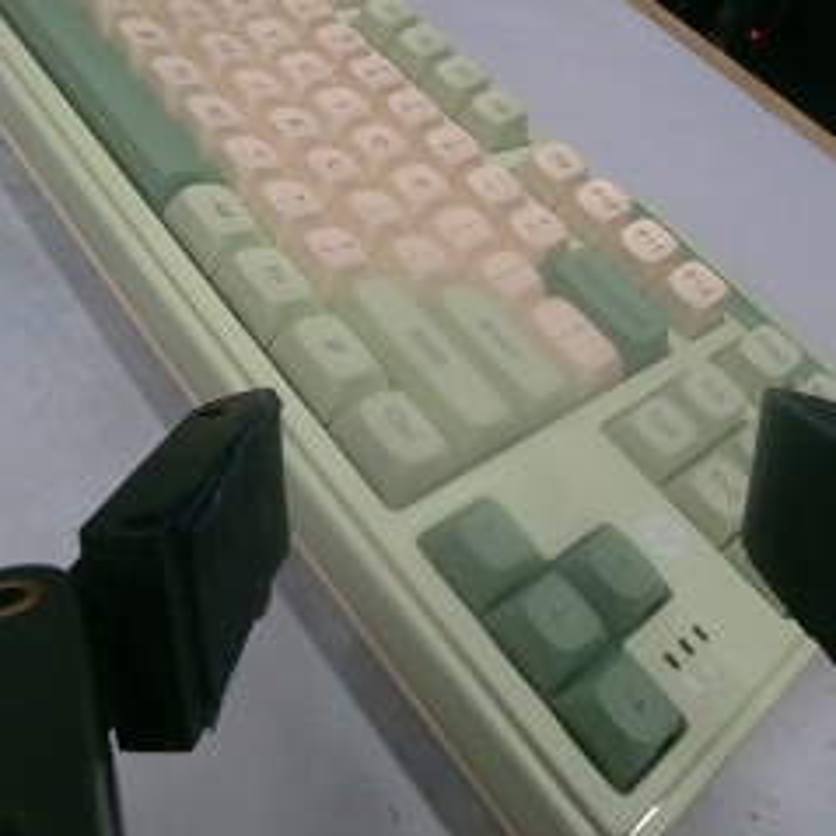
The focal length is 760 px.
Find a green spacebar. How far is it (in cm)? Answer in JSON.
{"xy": [155, 155], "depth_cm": 18.2}
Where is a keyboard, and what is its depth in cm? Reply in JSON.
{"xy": [372, 253], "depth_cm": 19.0}
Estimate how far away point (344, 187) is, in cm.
19.8
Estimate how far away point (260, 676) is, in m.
0.14
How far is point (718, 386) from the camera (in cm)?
18.8
